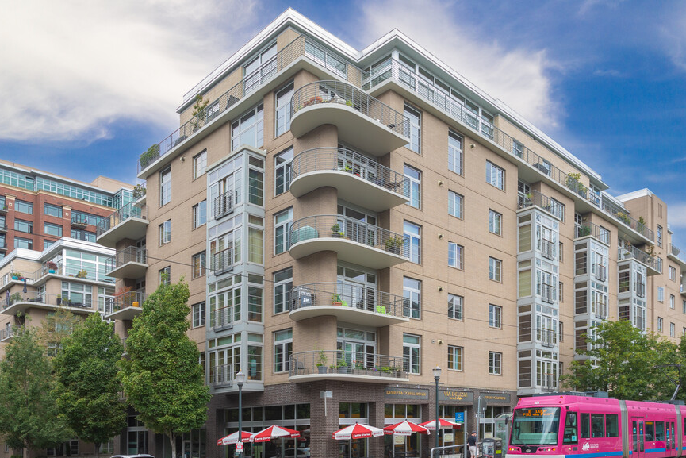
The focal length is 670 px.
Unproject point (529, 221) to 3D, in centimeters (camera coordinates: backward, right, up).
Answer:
(-4364, 1204, 51)

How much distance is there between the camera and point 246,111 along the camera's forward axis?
1487 inches

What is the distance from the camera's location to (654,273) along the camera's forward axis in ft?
202

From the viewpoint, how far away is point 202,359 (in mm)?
36605

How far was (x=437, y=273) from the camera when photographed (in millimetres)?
36696

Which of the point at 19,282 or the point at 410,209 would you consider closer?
the point at 410,209

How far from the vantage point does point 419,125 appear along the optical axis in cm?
3738

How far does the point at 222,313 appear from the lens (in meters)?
34.8

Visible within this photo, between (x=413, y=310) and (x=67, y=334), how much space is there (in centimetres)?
2847

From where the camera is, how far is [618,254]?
5643 centimetres

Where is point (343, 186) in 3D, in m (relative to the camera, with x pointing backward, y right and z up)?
(-31.88, 0.04, 1.99)

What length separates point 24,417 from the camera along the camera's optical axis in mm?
42857

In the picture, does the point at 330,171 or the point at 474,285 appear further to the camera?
the point at 474,285

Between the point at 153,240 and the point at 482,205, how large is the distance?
68.7ft

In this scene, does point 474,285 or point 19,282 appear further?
point 19,282

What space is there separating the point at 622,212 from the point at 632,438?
35.2 metres

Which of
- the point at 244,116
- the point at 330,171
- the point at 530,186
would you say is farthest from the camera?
the point at 530,186

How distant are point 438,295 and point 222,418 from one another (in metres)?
13.3

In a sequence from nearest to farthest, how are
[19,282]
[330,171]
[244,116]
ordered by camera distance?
[330,171] → [244,116] → [19,282]

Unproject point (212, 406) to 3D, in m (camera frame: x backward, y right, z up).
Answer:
(-35.78, -6.94, -9.44)

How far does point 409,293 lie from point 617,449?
12.1 meters

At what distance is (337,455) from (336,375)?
3.63m

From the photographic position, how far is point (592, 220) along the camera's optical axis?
174ft
